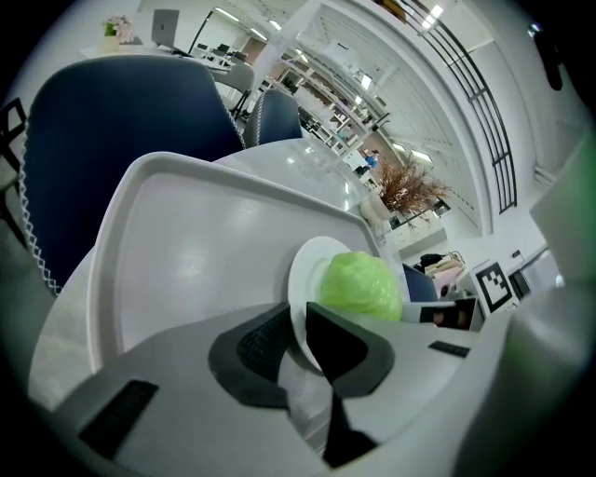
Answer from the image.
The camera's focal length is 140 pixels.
> Between the plate near x=305, y=279 and the cabbage near x=361, y=284, how far is it?
Options: 9.7 centimeters | 18.4 centimeters | 5.1 centimeters | 34.8 centimeters
5.1 centimeters
> Between the spot at pixel x=341, y=262 and the spot at pixel x=368, y=251, how far is it?
Options: 7.3 centimeters | 11.9 centimeters | 19.4 centimeters
19.4 centimeters
> Between the tray near x=186, y=242 and the spot at pixel x=257, y=216, how far is it?
Options: 1.2 centimeters | 3.9 centimeters | 2.2 centimeters | 7.1 centimeters
7.1 centimeters
